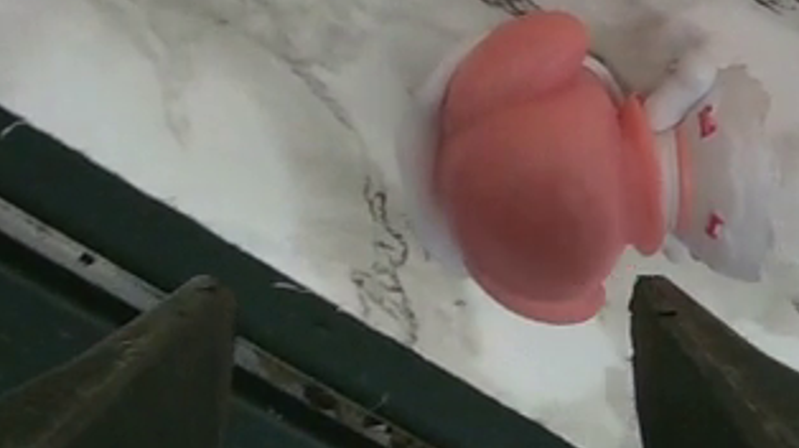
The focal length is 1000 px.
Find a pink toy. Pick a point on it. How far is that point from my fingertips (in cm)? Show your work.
Where the fingertips would meet: pixel (429, 300), depth ≈ 14.9 cm
Pink toy: pixel (545, 174), depth ≈ 16.2 cm
Ahead = object depth - fingertip depth = 16.2 - 14.9 = 1.3 cm
Right of the fingertips ≈ 1.8 cm
Down from the fingertips ≈ -1.9 cm
Straight-line distance = √(ahead² + right² + down²) = √(1.3² + 1.8² + (-1.9)²) = 2.9 cm
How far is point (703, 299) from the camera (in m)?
0.208
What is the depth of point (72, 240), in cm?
22.3
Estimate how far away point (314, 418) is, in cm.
24.1
